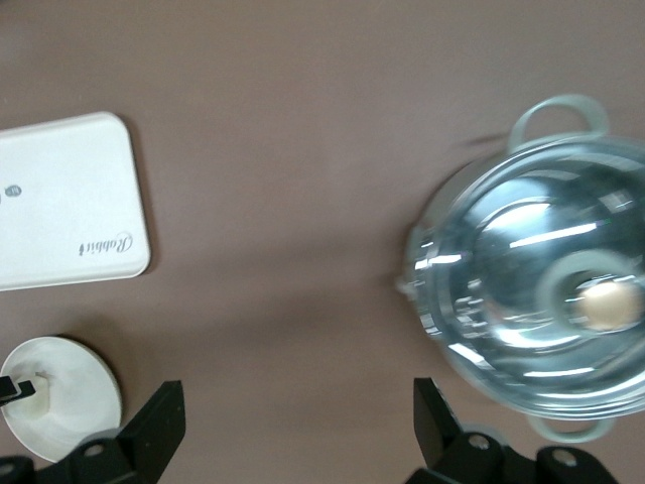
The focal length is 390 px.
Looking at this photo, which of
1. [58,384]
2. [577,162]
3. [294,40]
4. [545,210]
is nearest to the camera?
[577,162]

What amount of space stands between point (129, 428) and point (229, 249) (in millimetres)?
403

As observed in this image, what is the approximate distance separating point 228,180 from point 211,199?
33mm

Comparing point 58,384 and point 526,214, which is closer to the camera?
point 526,214

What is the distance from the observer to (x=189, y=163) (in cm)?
49.9

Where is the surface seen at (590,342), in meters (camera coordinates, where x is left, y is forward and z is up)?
(-0.274, 0.399, -0.102)

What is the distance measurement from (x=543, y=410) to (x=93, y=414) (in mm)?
591

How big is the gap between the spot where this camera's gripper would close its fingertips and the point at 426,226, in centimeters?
27.4

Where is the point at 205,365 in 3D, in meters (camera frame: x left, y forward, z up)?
(0.168, 0.543, -0.170)

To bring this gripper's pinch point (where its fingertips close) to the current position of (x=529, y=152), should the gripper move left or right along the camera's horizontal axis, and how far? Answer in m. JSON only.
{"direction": "right", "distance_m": 0.186}

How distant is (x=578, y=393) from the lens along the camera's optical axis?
0.36m

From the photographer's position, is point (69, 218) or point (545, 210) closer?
point (545, 210)

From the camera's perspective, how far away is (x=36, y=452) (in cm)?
58.6

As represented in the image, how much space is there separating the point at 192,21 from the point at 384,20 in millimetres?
231

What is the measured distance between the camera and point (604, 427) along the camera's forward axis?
359mm

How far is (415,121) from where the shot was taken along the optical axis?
44.7cm

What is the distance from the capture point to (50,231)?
1.770 feet

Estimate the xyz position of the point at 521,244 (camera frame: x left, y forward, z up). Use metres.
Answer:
(-0.215, 0.425, -0.001)

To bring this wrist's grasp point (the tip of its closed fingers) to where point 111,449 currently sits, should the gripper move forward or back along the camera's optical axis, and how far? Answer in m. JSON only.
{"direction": "back", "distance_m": 0.060}

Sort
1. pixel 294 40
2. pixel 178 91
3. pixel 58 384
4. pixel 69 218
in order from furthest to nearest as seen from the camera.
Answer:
pixel 58 384 → pixel 69 218 → pixel 178 91 → pixel 294 40

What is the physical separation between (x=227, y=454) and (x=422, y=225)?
0.43 meters

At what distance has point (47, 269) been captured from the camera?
0.55 metres

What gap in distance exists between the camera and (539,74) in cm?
41.8

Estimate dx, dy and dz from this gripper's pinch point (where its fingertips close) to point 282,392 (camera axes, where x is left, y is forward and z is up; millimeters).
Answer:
(47, 366, -143)

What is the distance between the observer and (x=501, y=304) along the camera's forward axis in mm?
417

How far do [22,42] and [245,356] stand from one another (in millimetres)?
508
